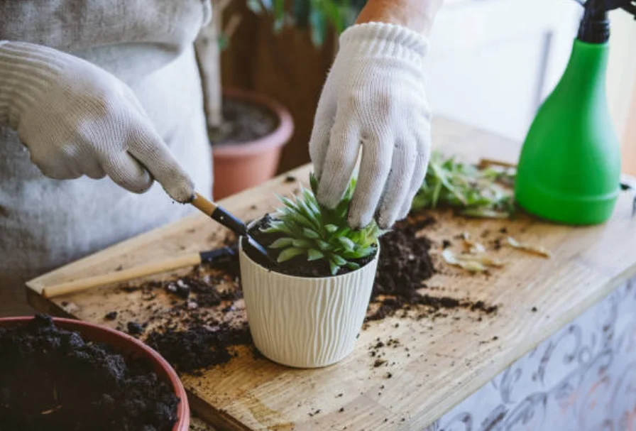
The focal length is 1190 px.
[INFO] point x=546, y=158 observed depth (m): 1.33
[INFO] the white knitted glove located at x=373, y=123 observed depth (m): 1.06
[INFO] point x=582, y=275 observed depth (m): 1.24
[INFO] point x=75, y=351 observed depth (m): 0.96
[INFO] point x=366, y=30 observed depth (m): 1.12
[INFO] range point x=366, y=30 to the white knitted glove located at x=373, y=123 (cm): 11
